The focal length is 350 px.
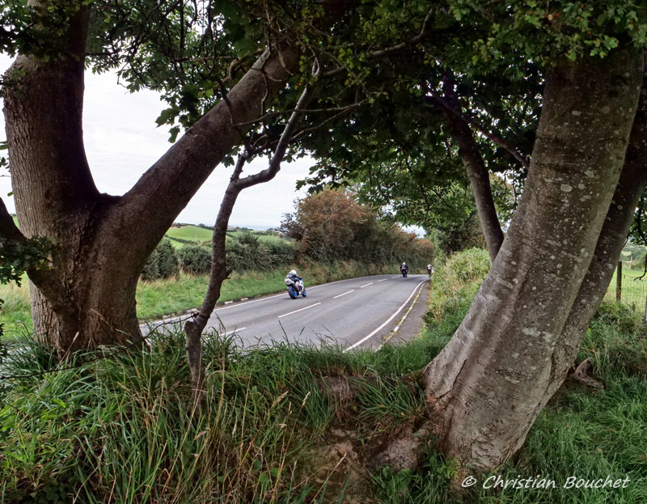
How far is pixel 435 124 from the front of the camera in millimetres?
3322

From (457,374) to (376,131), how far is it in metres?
2.56

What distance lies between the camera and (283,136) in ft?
6.71

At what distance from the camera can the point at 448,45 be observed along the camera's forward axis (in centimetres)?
265

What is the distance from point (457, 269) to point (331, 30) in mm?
11156

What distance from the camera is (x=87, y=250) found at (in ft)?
8.53

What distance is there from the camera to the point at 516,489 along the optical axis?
8.95 feet

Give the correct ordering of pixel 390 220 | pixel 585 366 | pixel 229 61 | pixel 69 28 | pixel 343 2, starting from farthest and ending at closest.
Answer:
pixel 390 220, pixel 585 366, pixel 229 61, pixel 343 2, pixel 69 28

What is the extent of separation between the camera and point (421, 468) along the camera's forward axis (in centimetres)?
274

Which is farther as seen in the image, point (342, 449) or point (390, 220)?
point (390, 220)

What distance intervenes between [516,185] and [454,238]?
1657 cm

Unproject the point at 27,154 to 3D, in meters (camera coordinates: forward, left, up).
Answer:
(2.50, 2.11, 0.69)

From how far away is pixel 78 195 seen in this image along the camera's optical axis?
8.66ft

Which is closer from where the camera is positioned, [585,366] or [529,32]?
[529,32]

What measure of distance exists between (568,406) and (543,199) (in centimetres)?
300

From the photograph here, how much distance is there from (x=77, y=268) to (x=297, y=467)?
214 centimetres

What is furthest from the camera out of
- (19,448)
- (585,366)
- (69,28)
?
(585,366)

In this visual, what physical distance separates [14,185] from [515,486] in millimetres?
4421

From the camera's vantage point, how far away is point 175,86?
11.8 feet

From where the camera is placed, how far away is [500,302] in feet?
8.59

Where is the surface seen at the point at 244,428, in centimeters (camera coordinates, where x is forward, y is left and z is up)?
(242, 54, -121)

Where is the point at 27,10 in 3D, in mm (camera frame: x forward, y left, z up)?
(2221, 1873, 1528)

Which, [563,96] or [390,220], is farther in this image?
[390,220]
